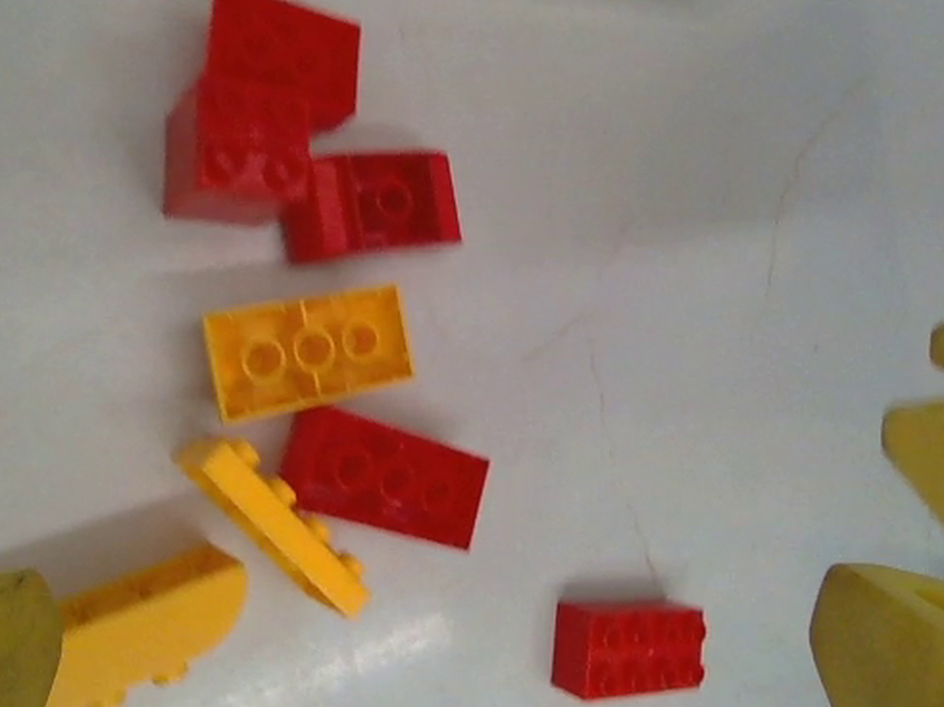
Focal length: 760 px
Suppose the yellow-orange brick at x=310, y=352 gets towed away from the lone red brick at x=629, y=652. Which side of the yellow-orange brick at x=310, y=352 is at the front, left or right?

Left.

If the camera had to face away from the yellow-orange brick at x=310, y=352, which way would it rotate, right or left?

Right.

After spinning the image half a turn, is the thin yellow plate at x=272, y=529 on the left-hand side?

No.

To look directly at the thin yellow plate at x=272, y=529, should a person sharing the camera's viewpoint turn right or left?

Left.

